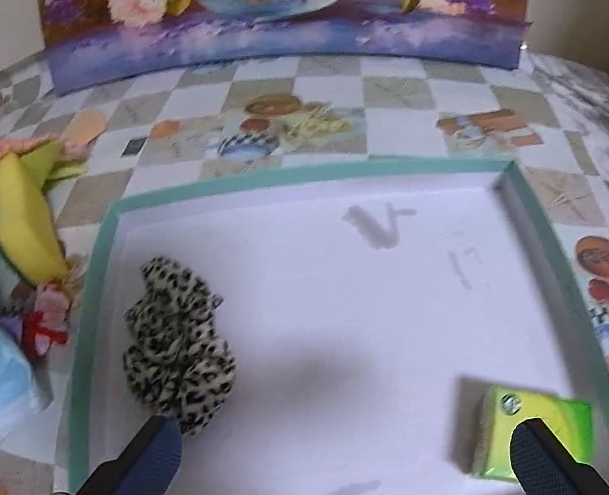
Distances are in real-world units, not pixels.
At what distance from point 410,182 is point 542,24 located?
387 millimetres

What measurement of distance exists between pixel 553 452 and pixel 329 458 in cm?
13.2

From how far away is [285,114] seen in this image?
0.345 metres

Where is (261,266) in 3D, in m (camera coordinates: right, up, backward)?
(-0.027, -0.012, -0.250)

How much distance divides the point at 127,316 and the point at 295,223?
0.410 feet

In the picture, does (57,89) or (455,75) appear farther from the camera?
(57,89)

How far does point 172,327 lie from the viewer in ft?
0.658

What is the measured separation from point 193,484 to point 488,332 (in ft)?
0.620

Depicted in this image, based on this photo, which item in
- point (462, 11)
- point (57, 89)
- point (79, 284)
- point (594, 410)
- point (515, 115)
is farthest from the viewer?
point (57, 89)

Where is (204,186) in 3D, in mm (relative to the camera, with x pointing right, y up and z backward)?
(-68, 43, -263)

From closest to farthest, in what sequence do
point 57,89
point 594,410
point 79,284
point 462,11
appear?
point 594,410, point 79,284, point 462,11, point 57,89

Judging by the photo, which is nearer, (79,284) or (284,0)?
(79,284)

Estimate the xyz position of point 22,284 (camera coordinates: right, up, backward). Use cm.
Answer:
(-23.5, -2.1, -26.7)

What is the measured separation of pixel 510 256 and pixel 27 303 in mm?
360

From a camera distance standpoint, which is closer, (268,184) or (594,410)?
(594,410)

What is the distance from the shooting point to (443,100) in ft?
1.142

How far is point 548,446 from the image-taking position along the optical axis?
7.3cm

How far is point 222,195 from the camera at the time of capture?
269 mm

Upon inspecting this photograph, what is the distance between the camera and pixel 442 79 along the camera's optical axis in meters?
0.371

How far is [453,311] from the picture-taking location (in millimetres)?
222

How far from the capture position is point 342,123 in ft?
1.086

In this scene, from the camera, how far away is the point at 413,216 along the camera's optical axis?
0.870 feet

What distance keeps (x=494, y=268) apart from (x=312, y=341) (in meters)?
0.127
